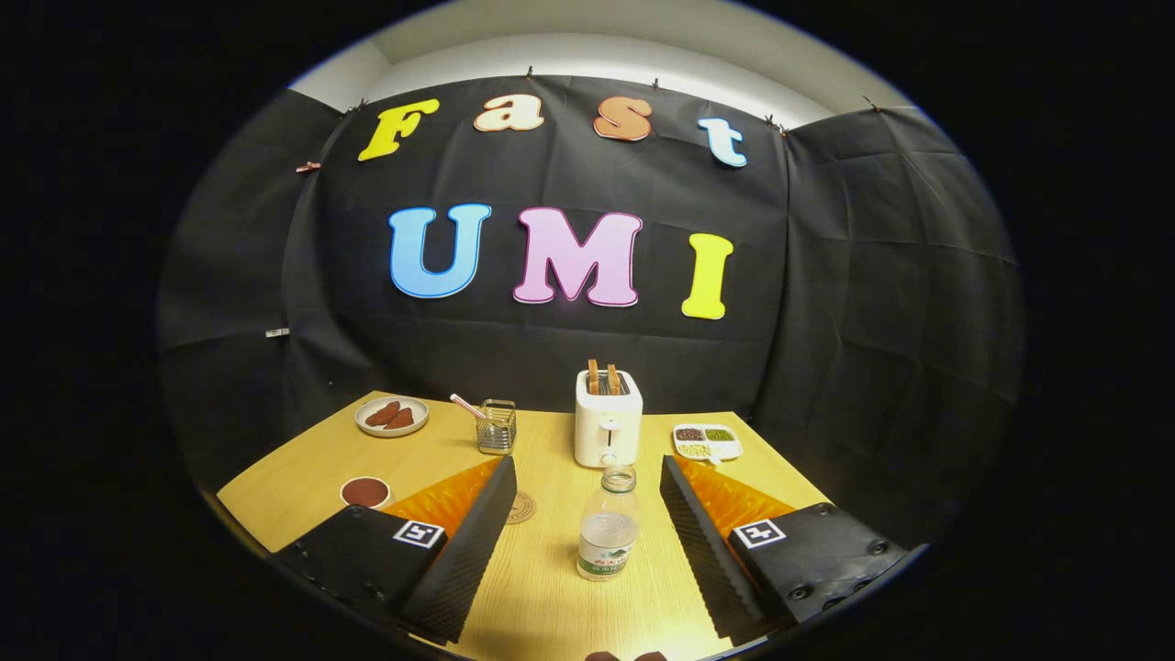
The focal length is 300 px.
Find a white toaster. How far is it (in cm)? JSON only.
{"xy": [606, 411], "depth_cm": 51.6}
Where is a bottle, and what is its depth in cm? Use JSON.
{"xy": [609, 526], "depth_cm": 23.0}
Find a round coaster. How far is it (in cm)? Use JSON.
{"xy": [524, 503], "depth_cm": 42.0}
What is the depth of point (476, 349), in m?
0.806
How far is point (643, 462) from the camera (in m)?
0.583
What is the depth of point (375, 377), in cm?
81.3
